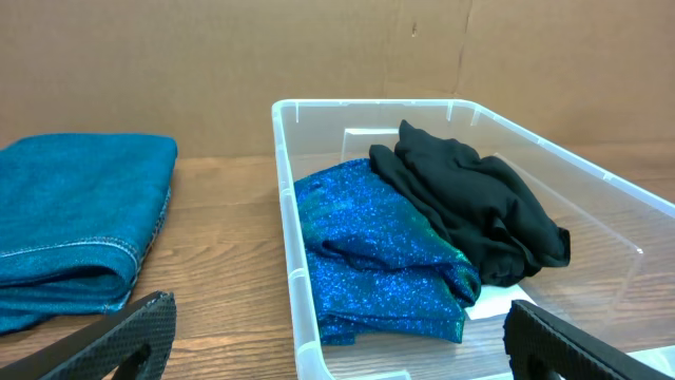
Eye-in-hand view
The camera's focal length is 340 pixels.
What is the separation between the fingertips and the container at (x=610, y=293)?
[a] 8 cm [b] 32 cm [c] 17 cm [d] 4 cm
b
The distance from the gripper fingertips to the black garment at (x=477, y=202) is what?
[a] 14 cm [b] 26 cm
b
Quick one: is the denim at (x=85, y=190) leftward of the tool tip?
[a] Yes [b] No
a
if the hand moves 50 cm straight ahead, does it still fall short of the denim at (x=85, y=190)
[a] No [b] Yes
a
